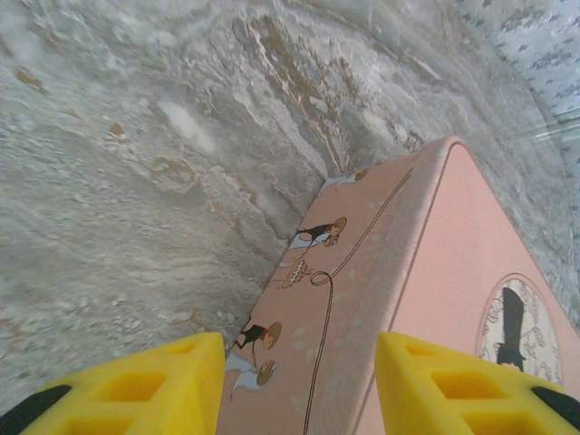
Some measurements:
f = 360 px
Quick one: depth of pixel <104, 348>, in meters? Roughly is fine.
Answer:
0.14 meters.
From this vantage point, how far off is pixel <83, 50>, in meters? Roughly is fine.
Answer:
0.15 meters.
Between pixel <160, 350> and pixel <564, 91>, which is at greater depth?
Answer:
Pixel <564, 91>.
